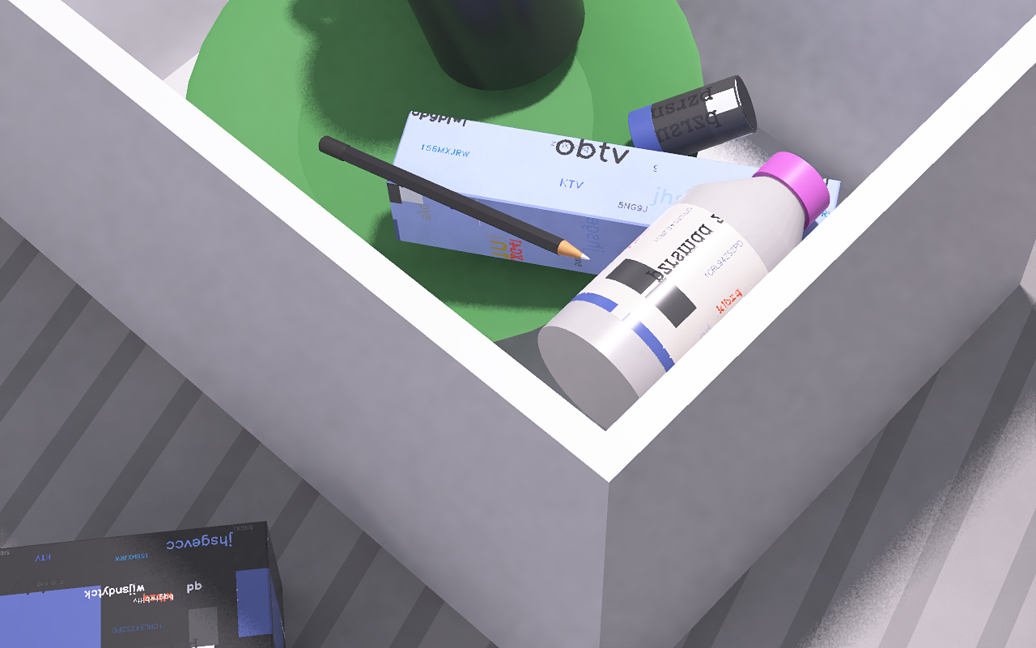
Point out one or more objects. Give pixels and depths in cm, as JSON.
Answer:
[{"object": "pencil", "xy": [448, 198], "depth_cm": 85.0}]

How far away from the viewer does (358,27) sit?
0.976 m

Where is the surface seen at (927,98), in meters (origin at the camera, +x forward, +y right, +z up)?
(0.920, 0.180, 0.099)

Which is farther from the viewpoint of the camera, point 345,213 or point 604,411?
point 345,213

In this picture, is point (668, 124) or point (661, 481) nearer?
point (661, 481)

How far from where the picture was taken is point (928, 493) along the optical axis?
36.51 inches

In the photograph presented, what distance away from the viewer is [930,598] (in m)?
0.901

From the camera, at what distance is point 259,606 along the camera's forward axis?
2.734 feet

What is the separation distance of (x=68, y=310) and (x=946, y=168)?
16.87 inches

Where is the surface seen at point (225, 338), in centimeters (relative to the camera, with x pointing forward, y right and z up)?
(88.1, -12.3, -0.6)

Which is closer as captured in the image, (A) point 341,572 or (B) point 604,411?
(B) point 604,411

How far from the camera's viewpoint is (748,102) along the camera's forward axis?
2.954ft

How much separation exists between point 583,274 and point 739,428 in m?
0.157

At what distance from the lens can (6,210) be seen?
99.5 centimetres

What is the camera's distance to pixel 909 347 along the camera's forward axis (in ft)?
2.923

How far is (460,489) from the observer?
2.600 feet

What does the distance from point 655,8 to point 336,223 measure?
26.8 centimetres

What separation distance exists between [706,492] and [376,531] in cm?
18.3
